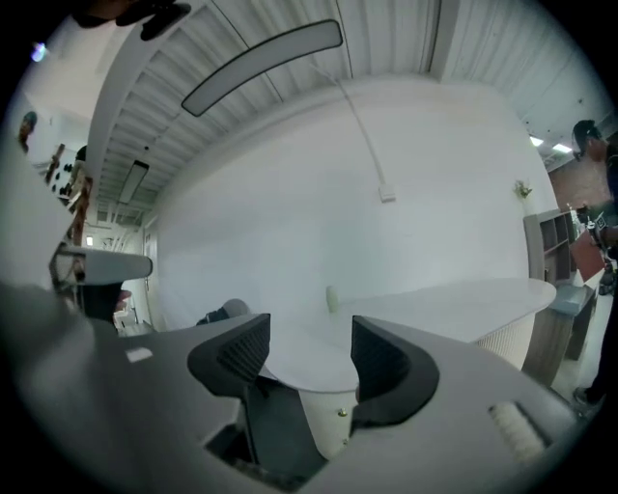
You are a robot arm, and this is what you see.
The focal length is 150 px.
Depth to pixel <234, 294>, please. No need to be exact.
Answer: approx. 105 centimetres
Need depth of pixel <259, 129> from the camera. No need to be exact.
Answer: approx. 110 centimetres
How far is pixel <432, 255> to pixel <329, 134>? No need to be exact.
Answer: approx. 104 centimetres
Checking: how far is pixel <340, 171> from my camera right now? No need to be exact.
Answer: approx. 86 centimetres
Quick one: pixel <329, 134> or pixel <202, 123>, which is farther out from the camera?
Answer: pixel <202, 123>
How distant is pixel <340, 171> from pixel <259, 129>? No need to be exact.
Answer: approx. 91 centimetres
